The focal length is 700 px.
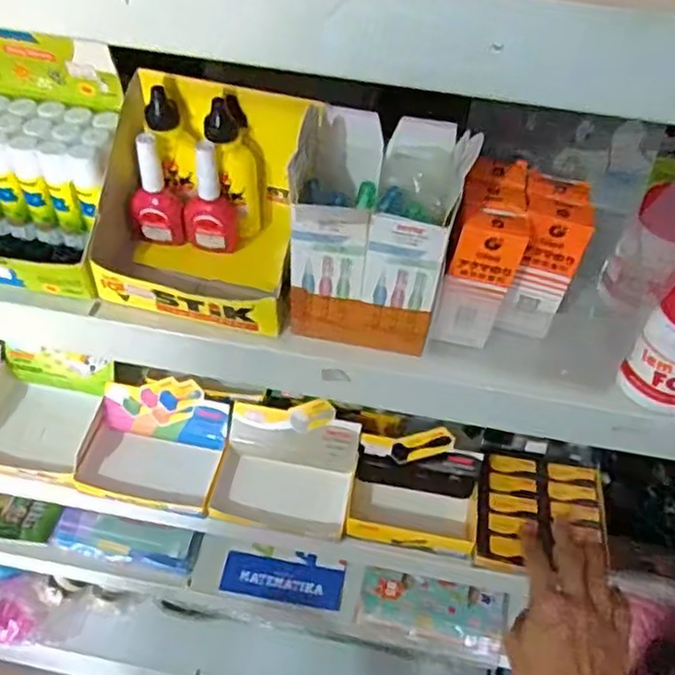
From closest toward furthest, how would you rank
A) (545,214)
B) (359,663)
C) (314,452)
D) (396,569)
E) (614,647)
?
(545,214)
(614,647)
(314,452)
(396,569)
(359,663)

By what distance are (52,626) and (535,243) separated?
3.336 ft

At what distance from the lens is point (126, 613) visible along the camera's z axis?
1.130 meters

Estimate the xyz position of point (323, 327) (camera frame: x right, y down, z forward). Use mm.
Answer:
(-9, -7, 471)

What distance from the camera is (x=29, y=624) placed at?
1.080 metres

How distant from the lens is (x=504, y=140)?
1.460 feet

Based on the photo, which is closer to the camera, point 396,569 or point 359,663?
point 396,569

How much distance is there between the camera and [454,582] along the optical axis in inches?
35.25

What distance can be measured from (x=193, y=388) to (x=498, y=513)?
0.335 metres

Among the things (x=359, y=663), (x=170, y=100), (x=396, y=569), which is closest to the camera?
(x=170, y=100)

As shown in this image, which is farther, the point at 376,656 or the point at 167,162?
the point at 376,656

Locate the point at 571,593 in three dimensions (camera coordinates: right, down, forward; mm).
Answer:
(199, 217, 591)

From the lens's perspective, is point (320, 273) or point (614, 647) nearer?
point (320, 273)

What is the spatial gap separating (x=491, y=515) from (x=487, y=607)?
10.11 inches

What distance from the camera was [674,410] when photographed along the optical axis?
44.9 cm

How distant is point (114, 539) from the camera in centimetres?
92.0

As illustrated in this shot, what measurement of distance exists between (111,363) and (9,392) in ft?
0.400

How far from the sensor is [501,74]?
0.293 meters

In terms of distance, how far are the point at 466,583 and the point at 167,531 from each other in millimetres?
397

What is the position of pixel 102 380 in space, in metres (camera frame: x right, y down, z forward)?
(-0.255, 0.047, 0.757)

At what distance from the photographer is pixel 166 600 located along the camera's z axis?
45.03 inches

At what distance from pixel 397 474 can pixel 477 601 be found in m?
0.303

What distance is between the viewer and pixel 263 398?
72.9 cm
